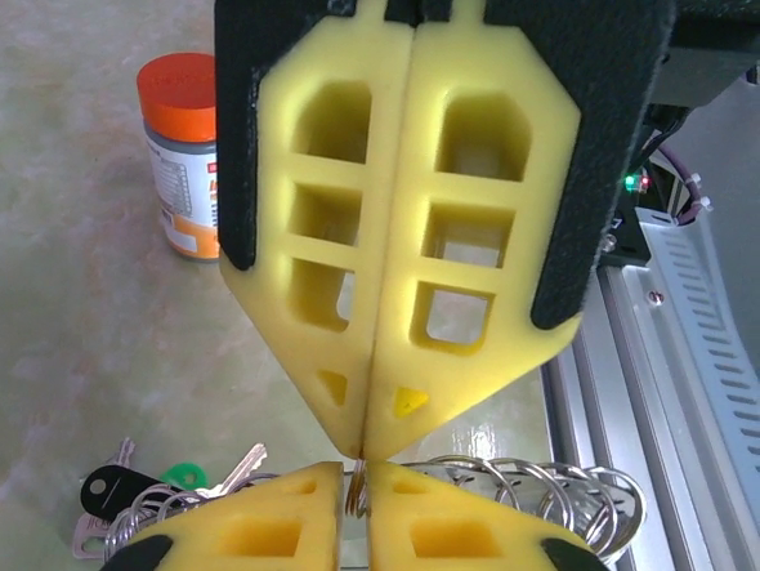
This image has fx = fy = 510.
[request] If someone blew on the keys at (129, 490) from the side facing away from the middle of the photo, which way would it drift in the image, right or left?
[reply] right
[request] If you guide a person facing the camera toward the orange-capped pill bottle at (180, 155) by clock directions, with 12 straight ahead, is it closer to 3 o'clock or 9 o'clock?
[reply] 3 o'clock
[request] Which way should I slide the picture under the crop box to centre the keys at (129, 490), right or left?
[reply] right
